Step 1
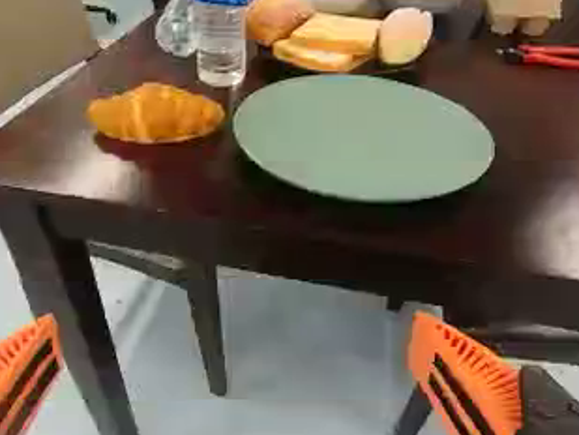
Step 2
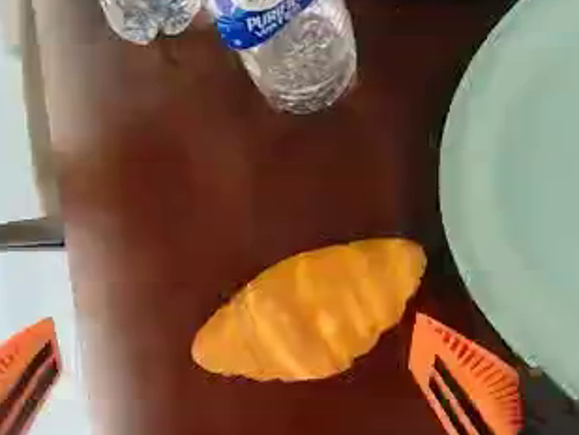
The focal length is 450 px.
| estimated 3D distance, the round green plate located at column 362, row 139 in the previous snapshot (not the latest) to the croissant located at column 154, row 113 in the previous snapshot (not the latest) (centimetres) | 21.3 |
